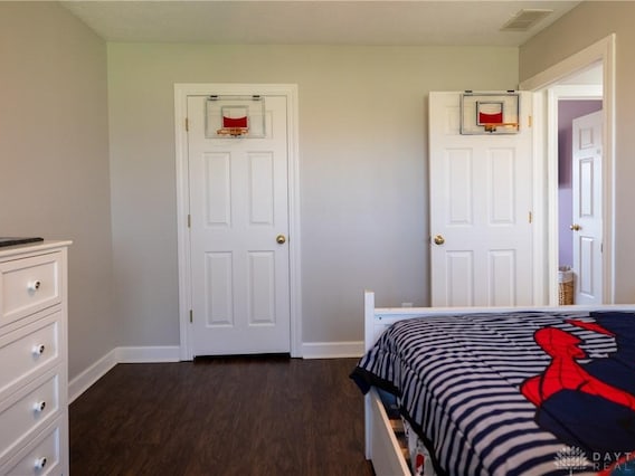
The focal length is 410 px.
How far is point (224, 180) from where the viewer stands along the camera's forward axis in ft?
10.1

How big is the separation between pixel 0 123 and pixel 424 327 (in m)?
2.11

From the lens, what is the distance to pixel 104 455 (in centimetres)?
192

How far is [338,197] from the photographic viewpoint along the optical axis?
3.13m

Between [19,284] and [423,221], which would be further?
[423,221]

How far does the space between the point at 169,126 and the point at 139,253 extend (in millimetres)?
969

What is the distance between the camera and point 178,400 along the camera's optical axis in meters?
2.46

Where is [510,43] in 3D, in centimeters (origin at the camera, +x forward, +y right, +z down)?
(304, 144, -146)

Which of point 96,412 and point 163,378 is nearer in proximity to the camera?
point 96,412

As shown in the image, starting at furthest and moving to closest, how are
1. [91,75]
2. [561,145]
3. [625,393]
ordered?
[561,145] > [91,75] > [625,393]

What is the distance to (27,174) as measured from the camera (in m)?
2.10

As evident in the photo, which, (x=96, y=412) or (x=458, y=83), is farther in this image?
(x=458, y=83)

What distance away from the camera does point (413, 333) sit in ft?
4.84

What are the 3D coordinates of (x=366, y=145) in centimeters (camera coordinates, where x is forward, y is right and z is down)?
(312, 37, -71)

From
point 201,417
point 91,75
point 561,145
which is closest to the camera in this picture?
point 201,417

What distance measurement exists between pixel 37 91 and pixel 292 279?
195 centimetres

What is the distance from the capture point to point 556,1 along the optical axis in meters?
2.43

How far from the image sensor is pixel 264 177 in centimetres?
308

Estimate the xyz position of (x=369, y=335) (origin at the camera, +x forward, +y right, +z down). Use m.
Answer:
(1.72, 0.22, 0.41)

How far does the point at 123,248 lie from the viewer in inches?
121

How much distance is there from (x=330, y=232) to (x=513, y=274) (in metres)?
1.40

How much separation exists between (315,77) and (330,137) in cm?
46

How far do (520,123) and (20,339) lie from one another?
3154mm
